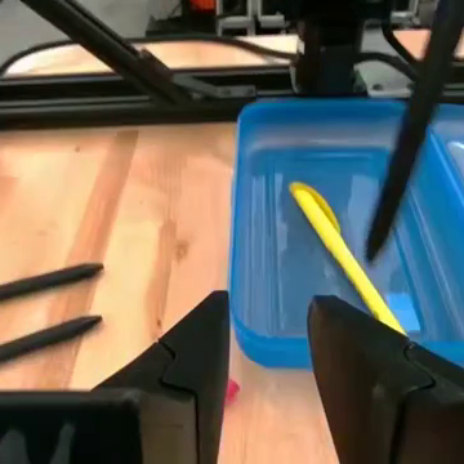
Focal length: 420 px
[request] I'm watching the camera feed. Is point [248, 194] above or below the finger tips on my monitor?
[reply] above
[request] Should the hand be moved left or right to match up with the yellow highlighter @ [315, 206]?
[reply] right
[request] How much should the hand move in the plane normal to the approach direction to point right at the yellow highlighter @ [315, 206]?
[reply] 5.0 cm right / 2.8 cm down
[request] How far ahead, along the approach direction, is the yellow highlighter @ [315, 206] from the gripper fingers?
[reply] 18.1 cm
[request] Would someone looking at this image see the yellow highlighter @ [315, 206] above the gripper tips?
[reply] yes
